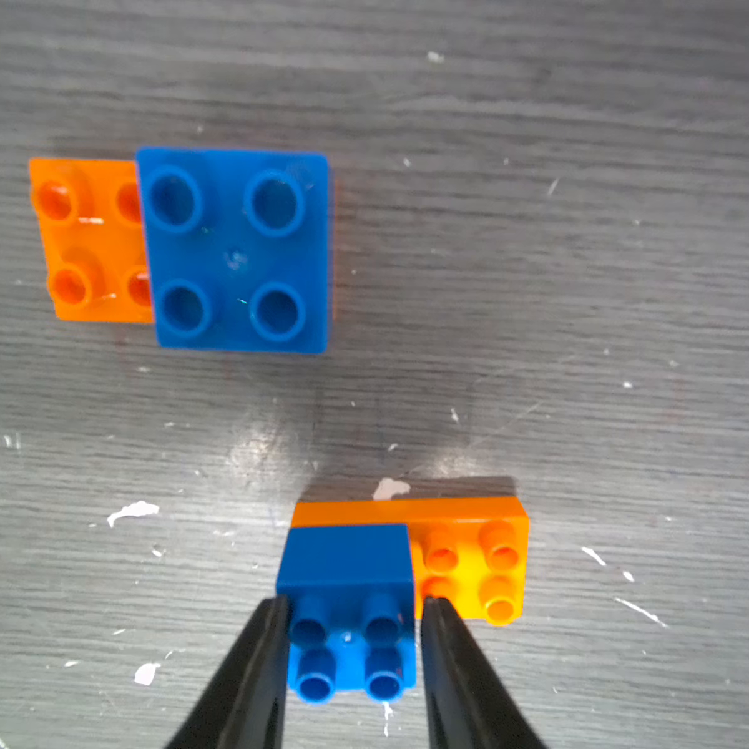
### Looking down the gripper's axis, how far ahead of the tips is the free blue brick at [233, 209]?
about 1.1 cm

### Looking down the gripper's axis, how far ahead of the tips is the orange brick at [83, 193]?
about 2.8 cm

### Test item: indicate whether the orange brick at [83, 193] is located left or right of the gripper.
left

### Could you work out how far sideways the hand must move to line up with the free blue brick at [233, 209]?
left 2.4 cm

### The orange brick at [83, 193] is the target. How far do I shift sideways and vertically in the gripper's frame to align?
left 5.9 cm, then up 8.1 cm

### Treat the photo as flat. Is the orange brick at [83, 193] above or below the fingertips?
above

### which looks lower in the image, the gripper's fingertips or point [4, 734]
point [4, 734]

